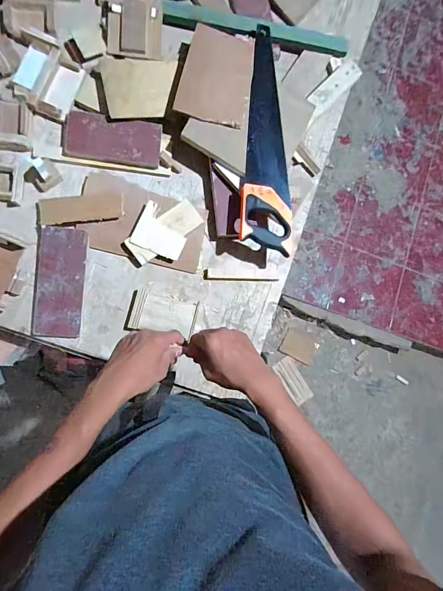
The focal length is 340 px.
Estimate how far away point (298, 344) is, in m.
1.49
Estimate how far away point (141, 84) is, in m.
0.72
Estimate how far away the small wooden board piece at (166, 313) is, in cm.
73.6
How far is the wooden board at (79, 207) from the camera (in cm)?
71.7
